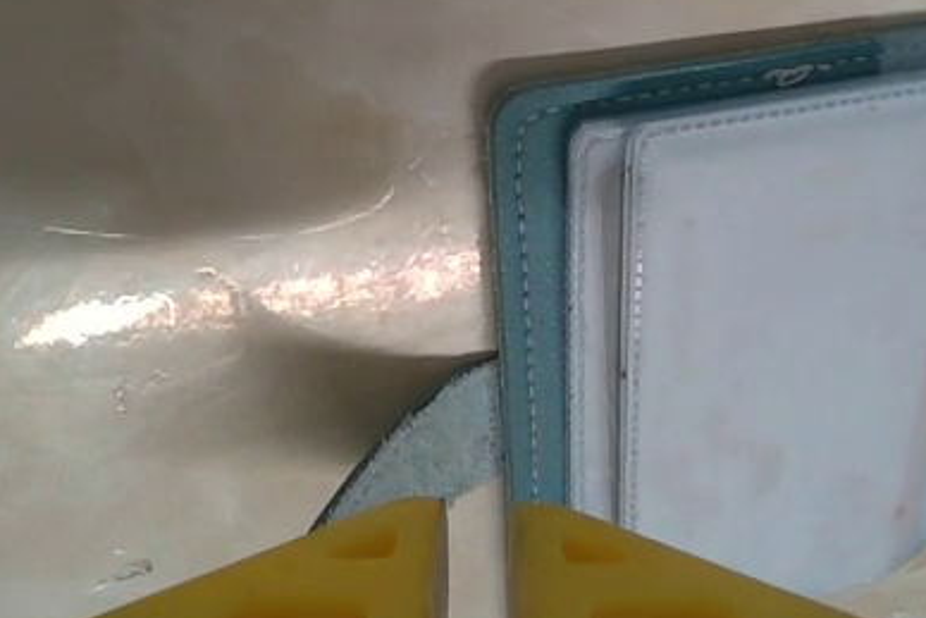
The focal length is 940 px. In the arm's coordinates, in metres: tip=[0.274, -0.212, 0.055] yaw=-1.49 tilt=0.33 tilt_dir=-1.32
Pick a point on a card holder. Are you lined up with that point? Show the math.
Card holder: pixel (531, 232)
Going straight down, the gripper lands at: (384, 336)
Gap right in the image ≈ 0.019 m
Gap up in the image ≈ 0.014 m
Image right, in the arm's axes = (cos(yaw), sin(yaw)) = (cos(-1.49), sin(-1.49)) = (0.081, -0.997)
Image up, in the arm's axes = (-sin(yaw), cos(yaw)) = (0.997, 0.081)
Move = gap right × image right + gap up × image up = 0.019 × (0.081, -0.997) + 0.014 × (0.997, 0.081) = (0.015, -0.018) m
New position = tip + move = (0.274, -0.212) + (0.015, -0.018) = (0.289, -0.230) m
Distance to move = √(0.015² + (-0.018)²) = 0.023 m
Lined up (within 0.02 m)? 0.023 ≥ 0.02, so no
